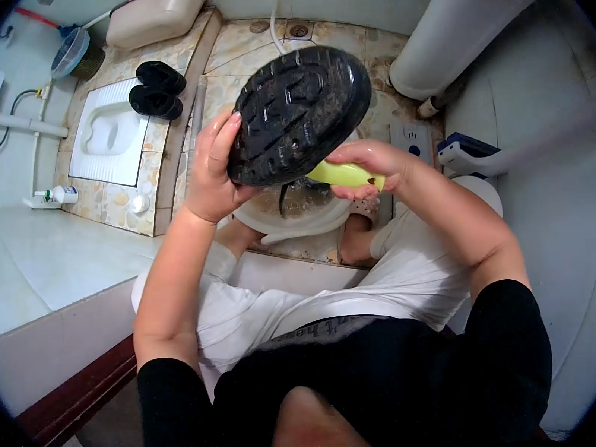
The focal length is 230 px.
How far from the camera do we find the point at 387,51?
0.59m

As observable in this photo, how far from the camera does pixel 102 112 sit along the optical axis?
734mm

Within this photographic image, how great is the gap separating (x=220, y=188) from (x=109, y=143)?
0.99 metres

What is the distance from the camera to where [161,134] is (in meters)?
0.57

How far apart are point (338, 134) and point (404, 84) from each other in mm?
611

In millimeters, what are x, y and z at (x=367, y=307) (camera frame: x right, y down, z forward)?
(106, 129, 321)

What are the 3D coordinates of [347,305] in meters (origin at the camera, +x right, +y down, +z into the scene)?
(0.076, 0.125, 0.328)

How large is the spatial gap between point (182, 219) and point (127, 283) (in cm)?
18.1

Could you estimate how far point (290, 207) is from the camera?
23.58 inches

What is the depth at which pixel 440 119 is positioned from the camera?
581 millimetres

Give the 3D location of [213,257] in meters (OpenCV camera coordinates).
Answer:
(-0.153, 0.062, 0.391)

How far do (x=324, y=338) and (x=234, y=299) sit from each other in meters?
0.20

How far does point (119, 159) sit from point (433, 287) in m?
0.95

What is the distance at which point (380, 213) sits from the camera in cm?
62.3

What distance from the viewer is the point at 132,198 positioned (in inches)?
23.58

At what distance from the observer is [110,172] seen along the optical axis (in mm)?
600

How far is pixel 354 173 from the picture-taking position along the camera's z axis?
0.27 m
